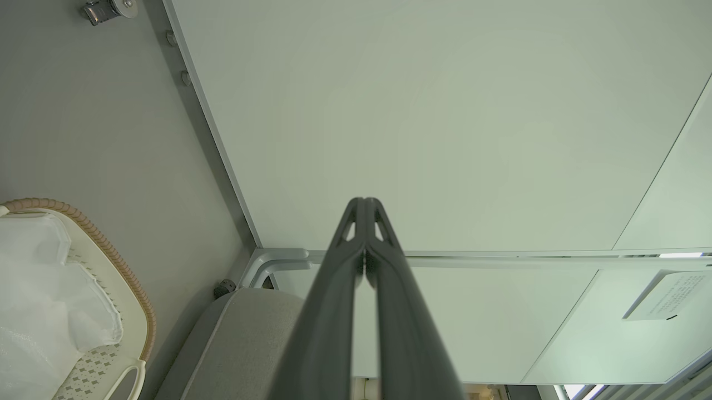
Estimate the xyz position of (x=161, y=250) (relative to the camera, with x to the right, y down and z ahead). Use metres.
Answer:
(-0.440, 0.135, 0.600)

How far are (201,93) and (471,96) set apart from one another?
0.612m

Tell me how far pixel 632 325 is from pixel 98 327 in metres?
1.631

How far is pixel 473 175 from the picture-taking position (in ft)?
2.287

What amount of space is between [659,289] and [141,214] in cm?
151.4

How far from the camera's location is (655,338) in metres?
1.064

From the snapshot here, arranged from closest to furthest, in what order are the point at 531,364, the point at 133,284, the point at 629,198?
1. the point at 133,284
2. the point at 629,198
3. the point at 531,364

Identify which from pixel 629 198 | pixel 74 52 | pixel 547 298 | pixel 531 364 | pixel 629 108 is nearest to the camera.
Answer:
pixel 74 52

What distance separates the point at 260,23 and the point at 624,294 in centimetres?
136.0

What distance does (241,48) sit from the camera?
1.861 feet

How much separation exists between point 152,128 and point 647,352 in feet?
6.655

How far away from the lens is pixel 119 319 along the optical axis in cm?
39.8

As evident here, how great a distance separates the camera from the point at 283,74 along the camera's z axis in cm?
59.3

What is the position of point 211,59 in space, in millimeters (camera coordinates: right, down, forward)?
(-316, -287, 583)

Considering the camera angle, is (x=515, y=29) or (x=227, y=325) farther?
(x=227, y=325)

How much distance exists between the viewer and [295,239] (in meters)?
0.894

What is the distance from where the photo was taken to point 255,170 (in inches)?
29.38

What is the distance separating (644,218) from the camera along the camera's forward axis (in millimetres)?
715

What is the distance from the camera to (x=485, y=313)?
102.5 cm

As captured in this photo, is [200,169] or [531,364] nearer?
[200,169]

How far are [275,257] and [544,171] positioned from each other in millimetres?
830

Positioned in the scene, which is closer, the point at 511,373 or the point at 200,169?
the point at 200,169

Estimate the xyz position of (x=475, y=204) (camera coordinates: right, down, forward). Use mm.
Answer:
(326, 38, 752)
